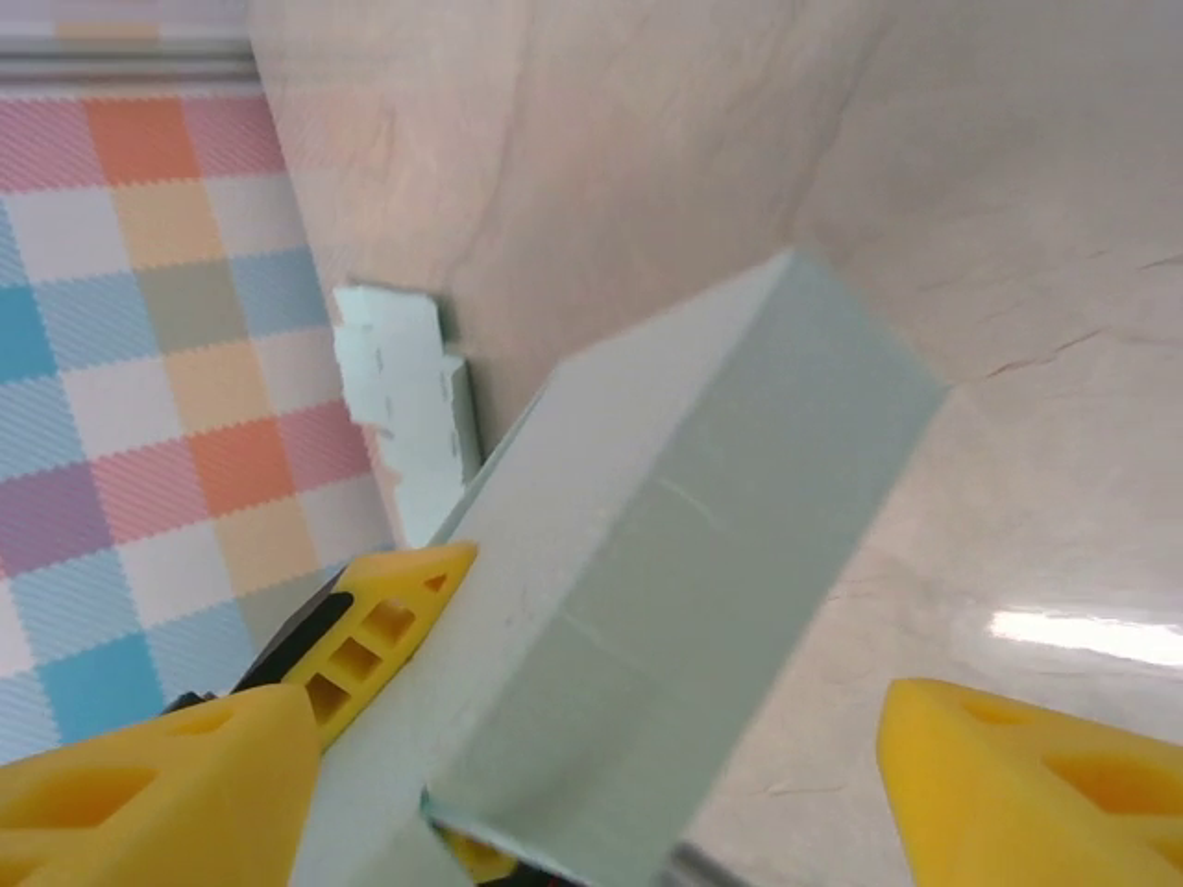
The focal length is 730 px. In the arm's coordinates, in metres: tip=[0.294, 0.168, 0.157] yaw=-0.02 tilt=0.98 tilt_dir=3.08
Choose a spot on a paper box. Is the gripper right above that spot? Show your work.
Paper box: at (721, 555)
Going straight down, the gripper lands at: (806, 608)
Gap right in the image ≈ -0.010 m
Gap up in the image ≈ 0.008 m
Image right, in the arm's axes = (cos(yaw), sin(yaw)) = (cos(-0.02), sin(-0.02)) = (1.000, -0.020)
Image up, in the arm's axes = (-sin(yaw), cos(yaw)) = (0.020, 1.000)
Move = gap right · image right + gap up · image up = -0.010 · (1.000, -0.020) + 0.008 · (0.020, 1.000) = (-0.010, 0.008) m
Goal = tip + move = (0.294, 0.168) + (-0.010, 0.008) = (0.284, 0.176) m
Length of the move = √((-0.010)² + 0.008²) = 0.013 m
Lined up (within 0.02 m)? 0.013 < 0.02, so yes
